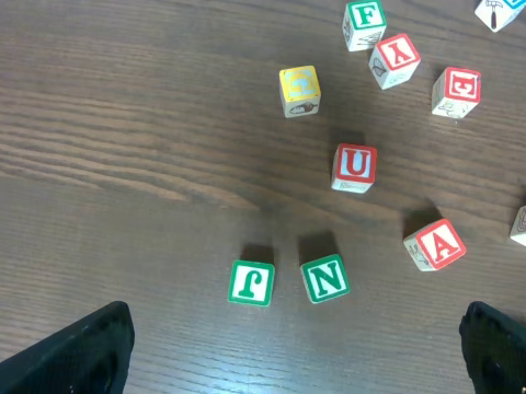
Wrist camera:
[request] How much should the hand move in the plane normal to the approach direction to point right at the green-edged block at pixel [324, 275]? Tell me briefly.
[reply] The gripper should go 2.3 centimetres right and 9.2 centimetres down.
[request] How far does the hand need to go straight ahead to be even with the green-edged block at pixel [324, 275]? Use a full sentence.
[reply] Moving straight along its axis, the tool tip reaches the level of the green-edged block at pixel [324, 275] after 13.6 centimetres.
